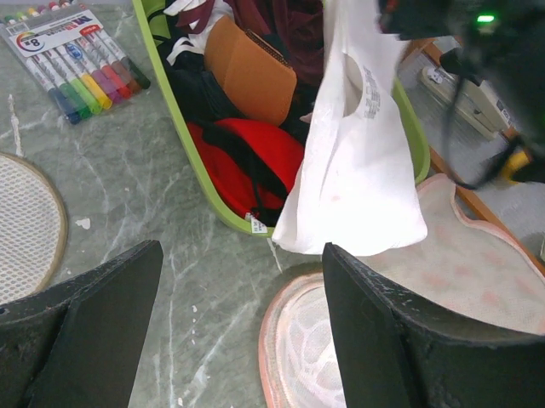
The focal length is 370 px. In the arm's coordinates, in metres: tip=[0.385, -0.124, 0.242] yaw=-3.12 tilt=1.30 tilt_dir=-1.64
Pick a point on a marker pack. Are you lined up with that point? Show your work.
Marker pack: at (72, 57)
Spot straight below the gripper: (177, 312)
Error right in the picture ≈ -0.138 m
Error up in the picture ≈ 0.261 m
Picture right, in the arm's axes = (cos(yaw), sin(yaw)) = (cos(-3.12), sin(-3.12)) = (-1.000, -0.022)
Picture up, in the arm's axes = (-sin(yaw), cos(yaw)) = (0.022, -1.000)
Move = error right × picture right + error up × picture up = -0.138 × (-1.000, -0.022) + 0.261 × (0.022, -1.000) = (0.144, -0.258) m
Goal = tip + move = (0.385, -0.124) + (0.144, -0.258) = (0.529, -0.382) m
Distance to move = √(0.144² + (-0.258)²) = 0.295 m
Lined up (within 0.02 m)? 0.295 ≥ 0.02, so no
